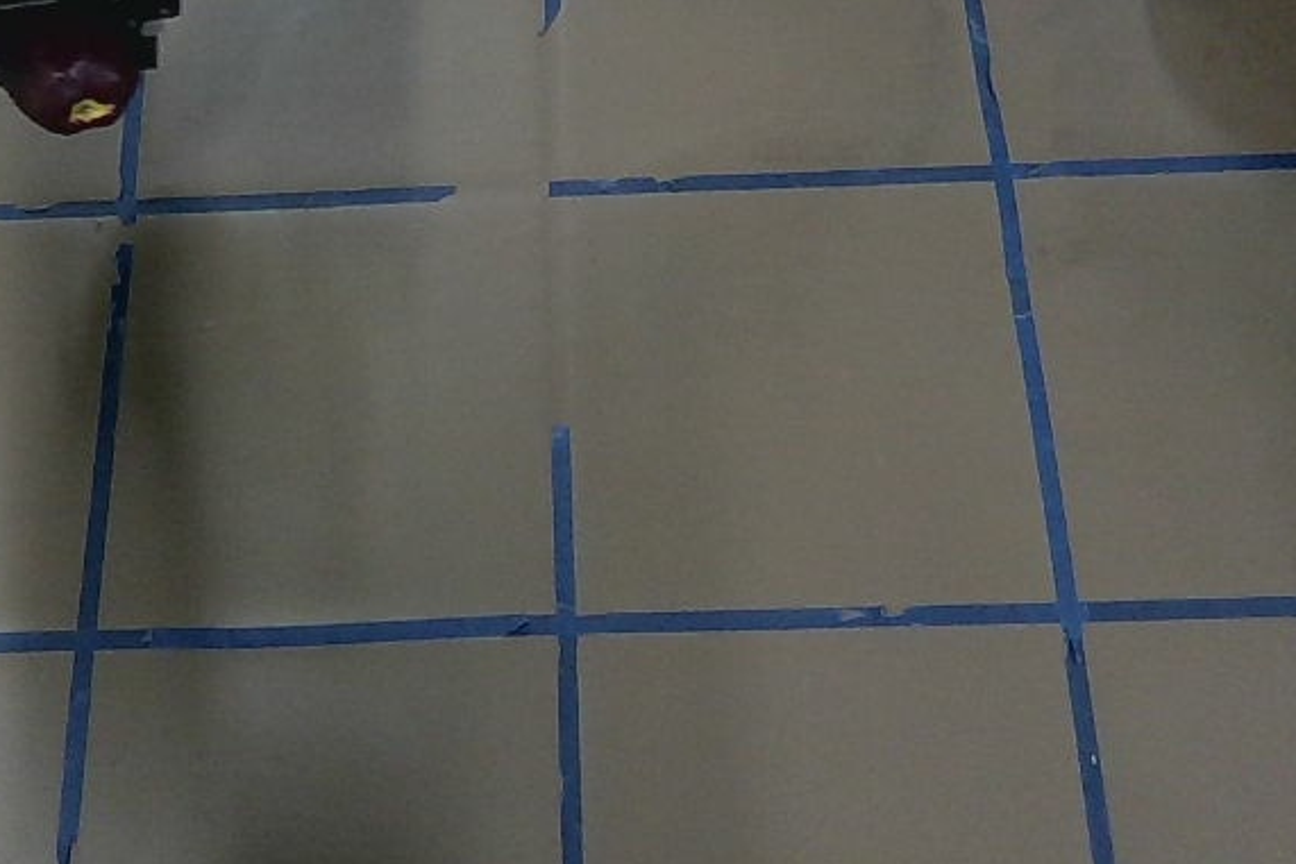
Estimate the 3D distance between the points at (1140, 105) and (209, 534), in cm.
55.8
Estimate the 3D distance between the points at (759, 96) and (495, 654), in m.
0.34
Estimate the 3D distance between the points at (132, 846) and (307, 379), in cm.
24.1
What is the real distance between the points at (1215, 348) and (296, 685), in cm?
50.2
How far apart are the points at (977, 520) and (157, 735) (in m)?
0.42
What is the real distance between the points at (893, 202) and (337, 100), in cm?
31.9
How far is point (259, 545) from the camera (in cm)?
80.7
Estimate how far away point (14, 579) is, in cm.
80.7
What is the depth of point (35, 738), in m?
0.78
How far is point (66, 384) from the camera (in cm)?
85.2
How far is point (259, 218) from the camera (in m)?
0.89
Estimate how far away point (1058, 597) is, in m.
0.78
